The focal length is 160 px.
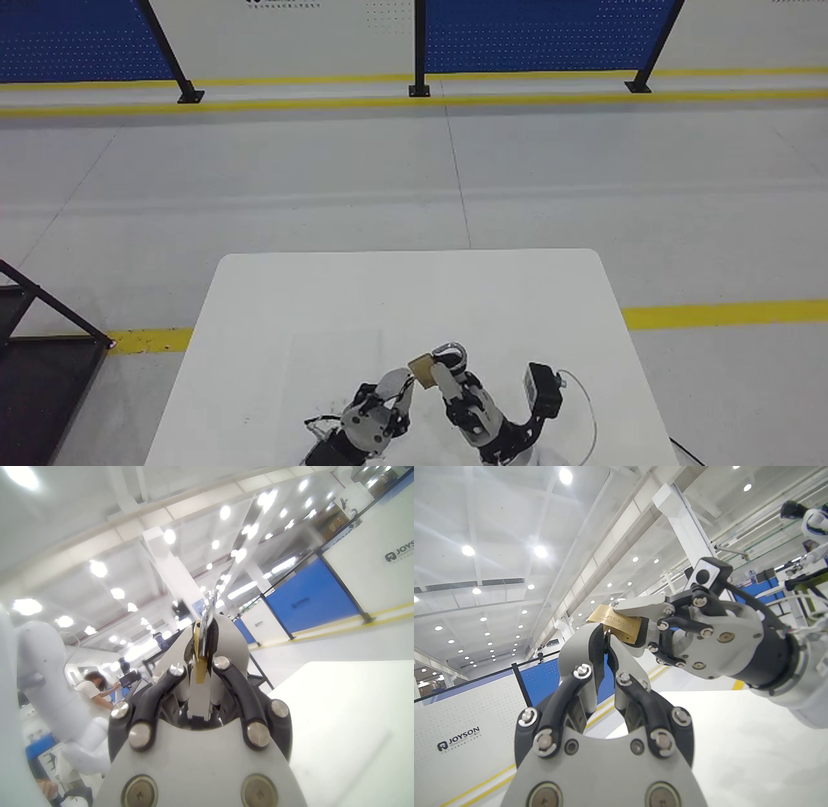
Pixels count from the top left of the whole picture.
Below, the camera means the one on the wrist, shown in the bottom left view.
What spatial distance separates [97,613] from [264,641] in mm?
4581

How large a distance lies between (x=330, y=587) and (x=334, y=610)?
1.241ft

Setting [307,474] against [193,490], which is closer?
[193,490]

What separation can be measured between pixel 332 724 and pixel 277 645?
11.839 feet

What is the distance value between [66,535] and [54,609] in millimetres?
1677

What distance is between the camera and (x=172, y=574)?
8.886ft

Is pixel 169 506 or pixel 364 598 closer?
pixel 364 598

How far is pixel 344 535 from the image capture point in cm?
159.6

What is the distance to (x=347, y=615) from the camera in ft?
6.867

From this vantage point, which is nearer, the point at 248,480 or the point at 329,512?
the point at 248,480

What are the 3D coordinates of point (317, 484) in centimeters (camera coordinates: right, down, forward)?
(316.2, -407.4, 384.8)

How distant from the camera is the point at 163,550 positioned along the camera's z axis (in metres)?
2.657

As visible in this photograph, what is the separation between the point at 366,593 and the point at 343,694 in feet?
7.142

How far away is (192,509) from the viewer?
2.687 m

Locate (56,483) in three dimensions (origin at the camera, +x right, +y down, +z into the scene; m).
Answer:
(-1.863, -1.889, 1.713)

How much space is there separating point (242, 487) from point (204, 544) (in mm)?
1449

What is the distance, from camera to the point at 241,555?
15.956ft

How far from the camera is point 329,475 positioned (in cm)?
372.4

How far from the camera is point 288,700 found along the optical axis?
1.740 feet

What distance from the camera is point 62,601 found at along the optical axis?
3.139 metres

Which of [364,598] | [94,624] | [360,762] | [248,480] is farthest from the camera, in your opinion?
[94,624]

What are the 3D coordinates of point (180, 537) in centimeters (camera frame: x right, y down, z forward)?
(-50.4, -207.8, 338.6)

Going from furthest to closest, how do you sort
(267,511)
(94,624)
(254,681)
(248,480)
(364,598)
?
1. (94,624)
2. (267,511)
3. (248,480)
4. (364,598)
5. (254,681)
